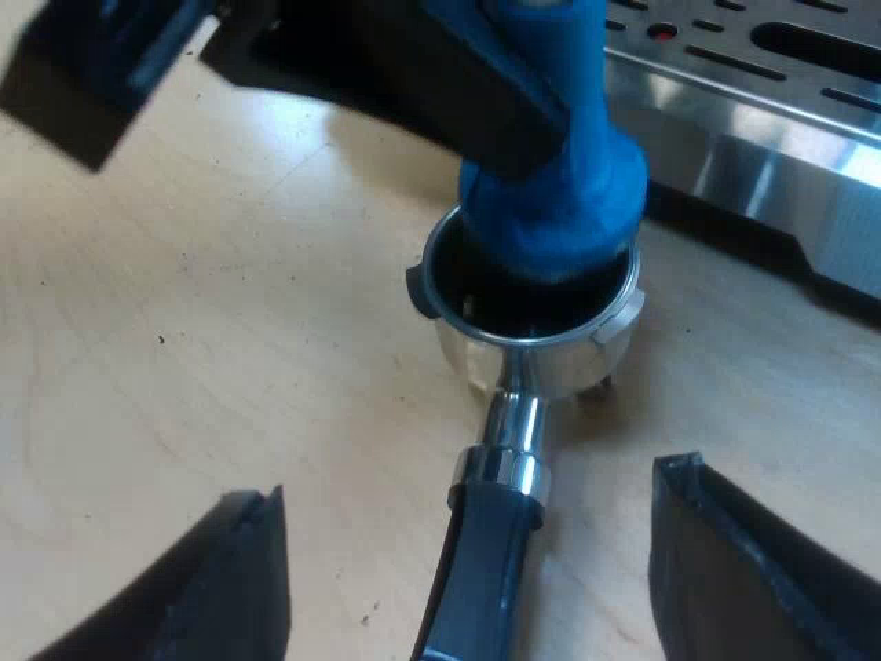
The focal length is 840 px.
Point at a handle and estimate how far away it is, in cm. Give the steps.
Location: (472, 602)
Opposite edges: (438, 568), (518, 587)
Span in the image = √((518 - 438)² + (587 - 568)²) = 82 px
True span ≈ 2.1 cm
Distance from the camera = focal length × true span / span in the image = 840 × 2.1 / 82 = 21.5 cm
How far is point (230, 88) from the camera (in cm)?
41.3
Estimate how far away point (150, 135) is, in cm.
39.6
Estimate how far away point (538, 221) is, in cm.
20.6
